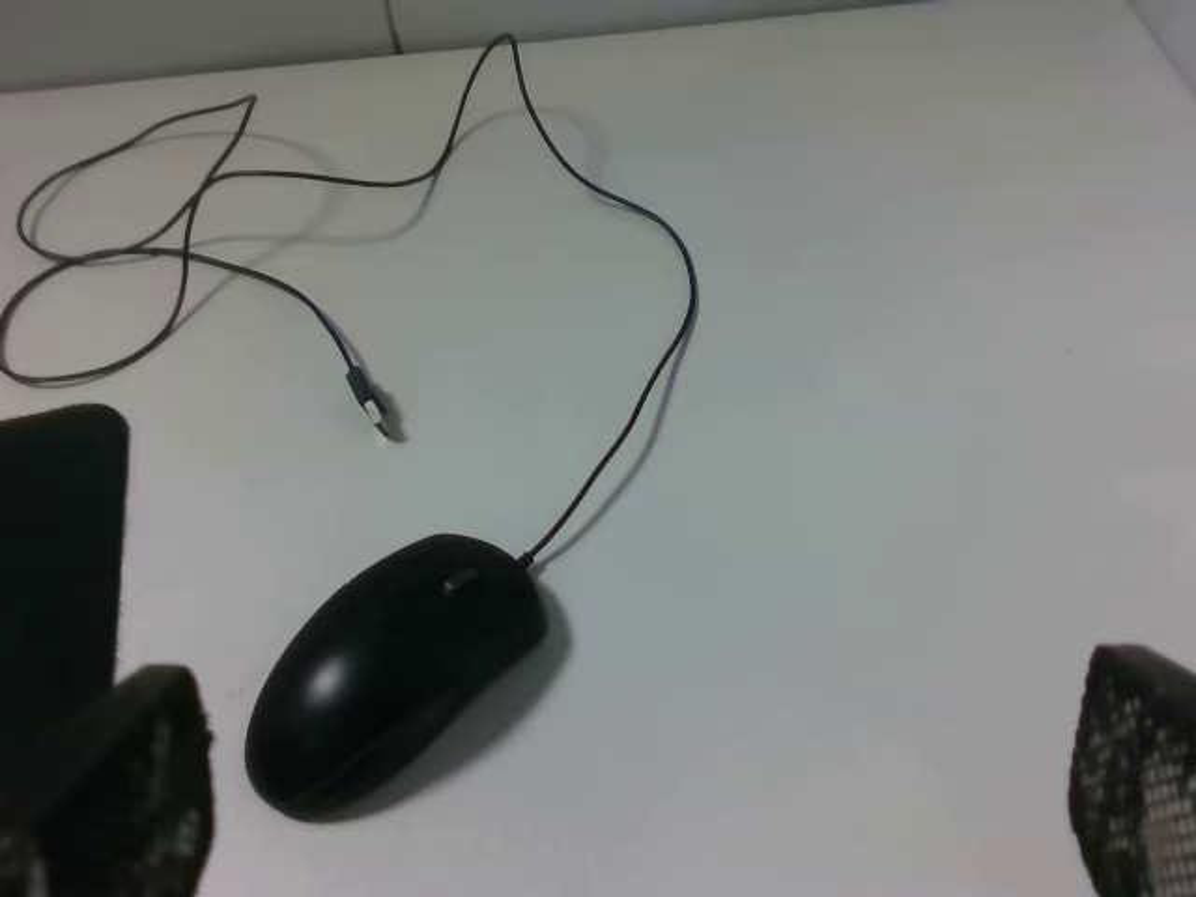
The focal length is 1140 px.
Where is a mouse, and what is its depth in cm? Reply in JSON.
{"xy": [397, 669], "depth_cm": 36.7}
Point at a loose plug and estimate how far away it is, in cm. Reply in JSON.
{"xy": [378, 413], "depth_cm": 47.2}
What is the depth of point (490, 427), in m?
0.478
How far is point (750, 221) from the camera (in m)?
0.553
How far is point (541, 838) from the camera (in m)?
0.369
